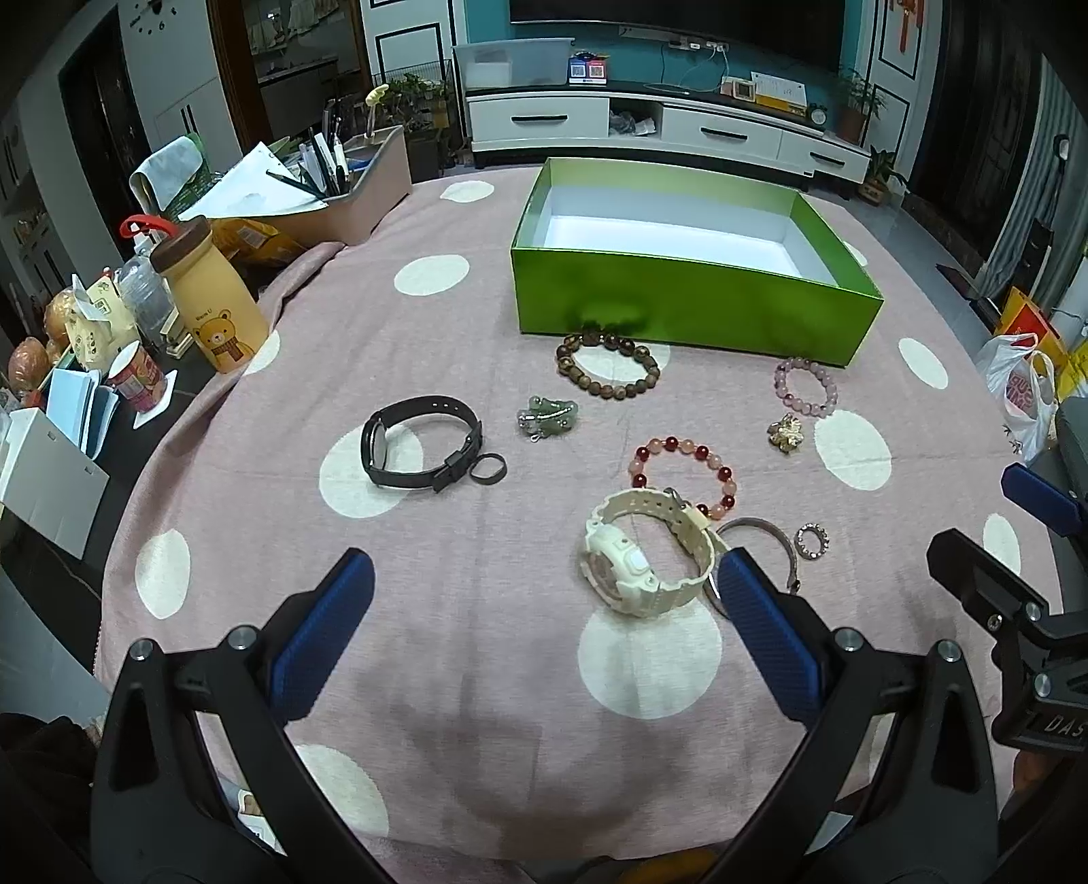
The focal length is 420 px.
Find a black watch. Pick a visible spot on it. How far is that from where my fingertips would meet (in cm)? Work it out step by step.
Where the fingertips would meet: at (543, 539), depth ≈ 13.1 cm
Black watch: at (372, 446), depth ≈ 21.9 cm
Forward = object depth - fingertip depth = 21.9 - 13.1 = 8.8 cm
Right of the fingertips ≈ -9.5 cm
Down from the fingertips ≈ -2.6 cm
Distance = sqrt(forward^2 + right^2 + down^2) = sqrt(8.8^2 + (-9.5)^2 + (-2.6)^2) = 13.2 cm
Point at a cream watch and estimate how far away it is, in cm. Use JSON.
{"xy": [617, 569], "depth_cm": 16.6}
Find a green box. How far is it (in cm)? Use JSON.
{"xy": [647, 259], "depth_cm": 23.9}
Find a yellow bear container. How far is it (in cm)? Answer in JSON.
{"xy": [217, 308], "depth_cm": 26.3}
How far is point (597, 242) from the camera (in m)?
0.382
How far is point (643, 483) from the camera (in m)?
0.227
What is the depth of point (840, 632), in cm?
6.3
